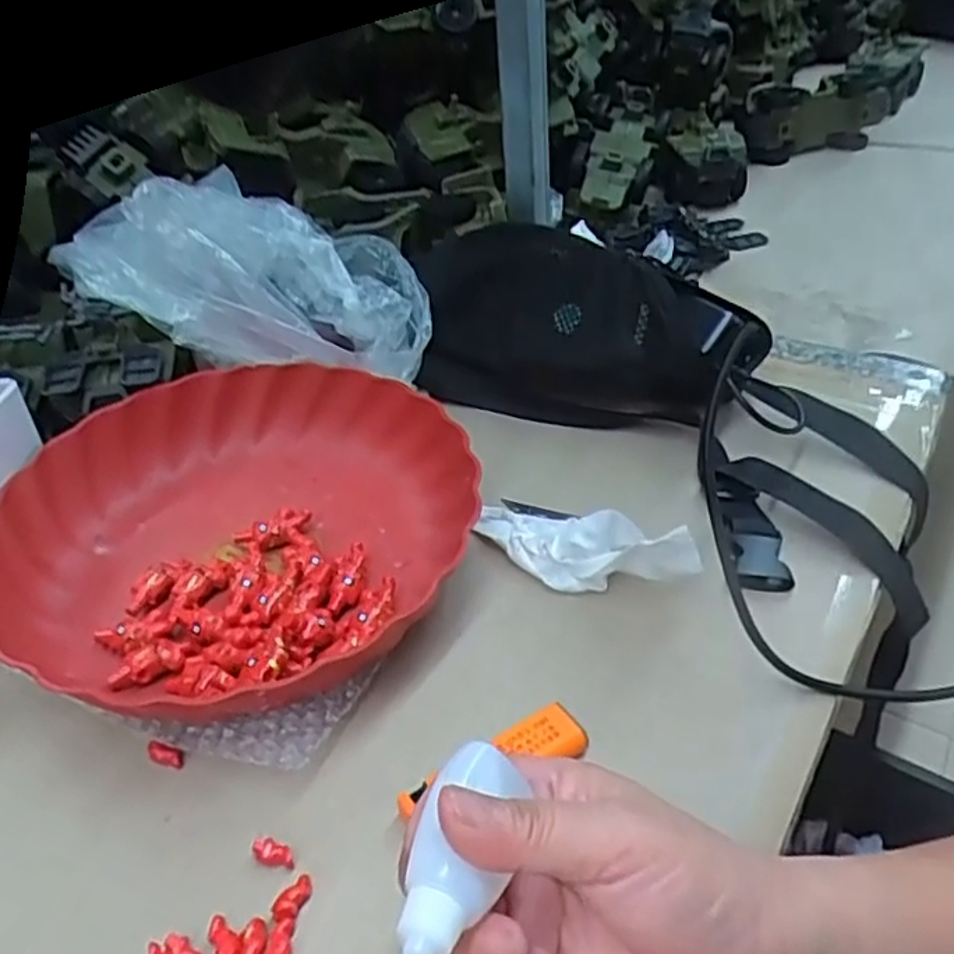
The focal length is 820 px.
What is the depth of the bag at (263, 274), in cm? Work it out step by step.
Opposite edges: (83, 226), (416, 376)
Real size ≈ 23.7 cm
Size in the image = sqrt((416 - 83)^2 + (376 - 226)^2) = 365 px
Distance from the camera = focal length * real size / size in the image = 820 * 23.7 / 365 = 53.2 cm
